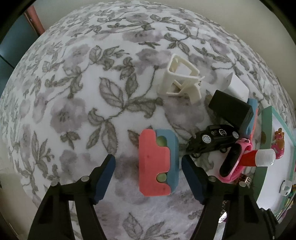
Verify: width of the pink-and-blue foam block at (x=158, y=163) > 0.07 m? No
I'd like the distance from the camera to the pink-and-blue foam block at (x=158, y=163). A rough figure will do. 0.11 m
